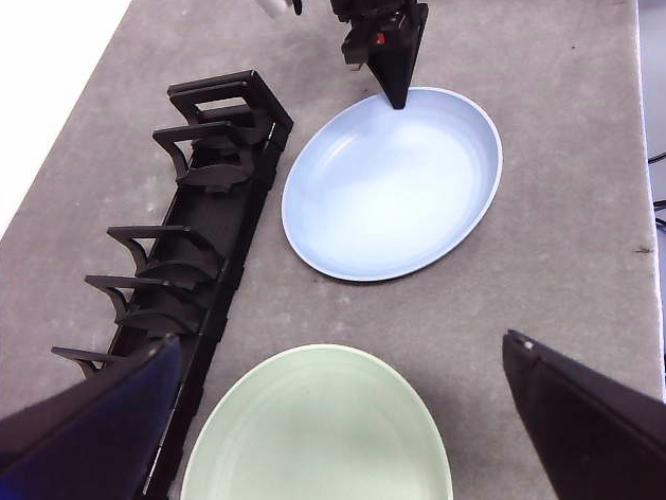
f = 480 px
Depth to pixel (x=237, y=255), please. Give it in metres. Looks like 0.457 metres.
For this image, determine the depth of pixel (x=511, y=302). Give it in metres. 0.340 metres.
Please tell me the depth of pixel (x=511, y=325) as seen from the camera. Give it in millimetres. It's 332 millimetres away.
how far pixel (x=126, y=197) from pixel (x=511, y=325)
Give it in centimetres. About 47.7 centimetres, straight-line.
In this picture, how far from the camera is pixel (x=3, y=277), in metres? I'd say 0.632 metres.
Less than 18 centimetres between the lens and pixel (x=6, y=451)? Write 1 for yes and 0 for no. 1
